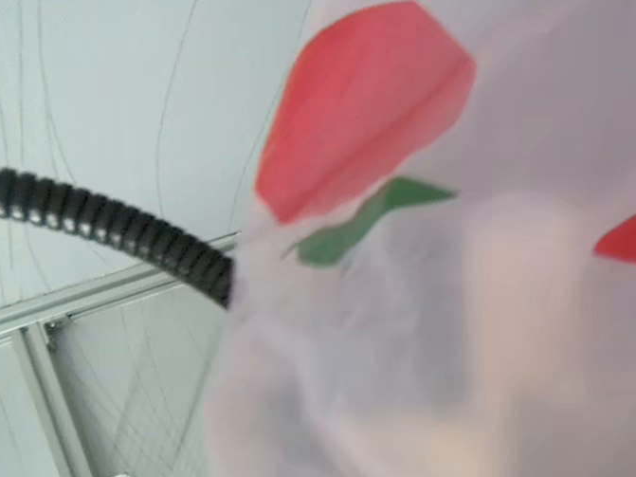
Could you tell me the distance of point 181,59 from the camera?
723 mm

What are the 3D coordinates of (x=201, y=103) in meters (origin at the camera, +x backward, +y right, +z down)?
(-0.788, -0.110, -0.130)

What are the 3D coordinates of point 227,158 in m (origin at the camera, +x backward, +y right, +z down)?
(-0.878, -0.097, -0.086)

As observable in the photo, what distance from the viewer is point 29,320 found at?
93.5cm

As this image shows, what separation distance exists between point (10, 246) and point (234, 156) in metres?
0.252

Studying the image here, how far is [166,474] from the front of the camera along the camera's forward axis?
33.90 inches

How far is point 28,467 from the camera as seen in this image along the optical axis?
33.98 inches

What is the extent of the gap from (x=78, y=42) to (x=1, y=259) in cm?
30.1

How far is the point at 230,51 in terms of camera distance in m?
0.743

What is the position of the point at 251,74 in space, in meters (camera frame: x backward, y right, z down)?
(-0.780, -0.058, -0.162)

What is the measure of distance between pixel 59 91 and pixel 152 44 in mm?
90

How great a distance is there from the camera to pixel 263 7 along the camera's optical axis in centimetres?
70.9

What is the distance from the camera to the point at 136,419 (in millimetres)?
898

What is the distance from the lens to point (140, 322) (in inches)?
37.75

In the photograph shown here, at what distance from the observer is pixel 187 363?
3.053 feet
